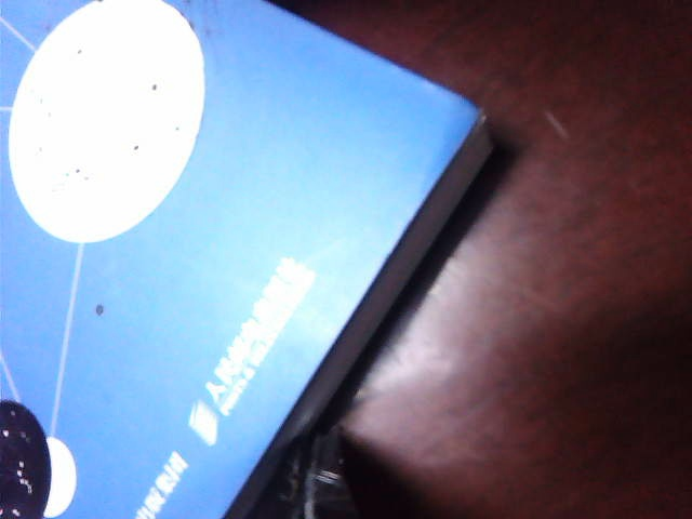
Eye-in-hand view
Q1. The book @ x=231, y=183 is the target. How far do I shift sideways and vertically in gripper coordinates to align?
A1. left 1.4 centimeters / up 4.6 centimeters

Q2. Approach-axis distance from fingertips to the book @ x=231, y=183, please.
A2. 2.3 centimeters

